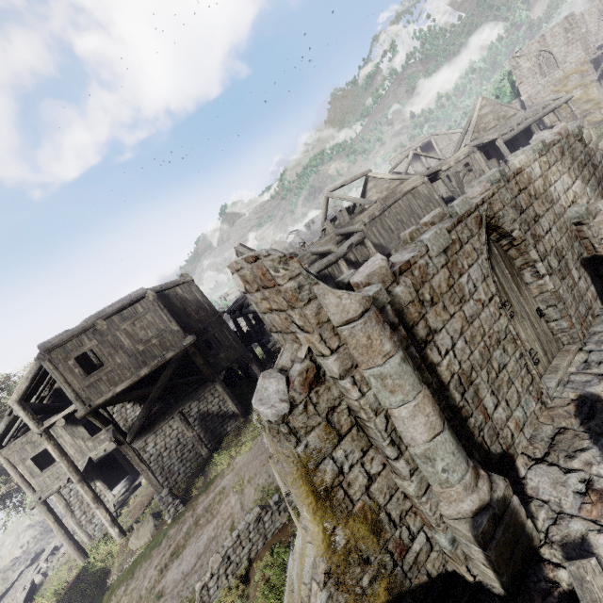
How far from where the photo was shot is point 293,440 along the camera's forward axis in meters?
3.70

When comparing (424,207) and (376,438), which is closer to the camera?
(376,438)

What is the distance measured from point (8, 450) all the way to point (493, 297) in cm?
2096

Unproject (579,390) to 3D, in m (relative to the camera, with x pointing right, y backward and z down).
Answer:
(5.93, -6.42, 1.90)

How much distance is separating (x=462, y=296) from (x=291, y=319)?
3581 mm

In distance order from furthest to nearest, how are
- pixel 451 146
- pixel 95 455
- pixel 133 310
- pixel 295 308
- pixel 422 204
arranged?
pixel 451 146
pixel 422 204
pixel 95 455
pixel 133 310
pixel 295 308

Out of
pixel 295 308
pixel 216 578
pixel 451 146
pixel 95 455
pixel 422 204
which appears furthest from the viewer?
pixel 451 146

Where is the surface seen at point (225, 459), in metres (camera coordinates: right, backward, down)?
(-3.43, -13.63, 7.14)

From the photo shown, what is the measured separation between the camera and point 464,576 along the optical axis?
183 inches

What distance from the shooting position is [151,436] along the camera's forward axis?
14836 millimetres

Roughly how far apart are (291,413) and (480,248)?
5.10 meters

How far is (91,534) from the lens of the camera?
17.2m

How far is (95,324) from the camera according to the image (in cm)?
1255

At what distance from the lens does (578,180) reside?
8711mm

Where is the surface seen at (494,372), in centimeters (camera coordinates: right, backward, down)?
(374, -585, 138)

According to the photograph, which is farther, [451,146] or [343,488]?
[451,146]

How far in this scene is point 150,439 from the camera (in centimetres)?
1480

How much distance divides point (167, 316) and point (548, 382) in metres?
13.7

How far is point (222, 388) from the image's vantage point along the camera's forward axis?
16.5 metres

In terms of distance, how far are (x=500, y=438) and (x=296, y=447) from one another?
14.5 ft

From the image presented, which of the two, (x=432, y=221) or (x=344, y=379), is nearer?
(x=344, y=379)

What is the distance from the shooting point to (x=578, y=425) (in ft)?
19.1

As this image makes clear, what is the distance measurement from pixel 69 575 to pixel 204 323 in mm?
14492
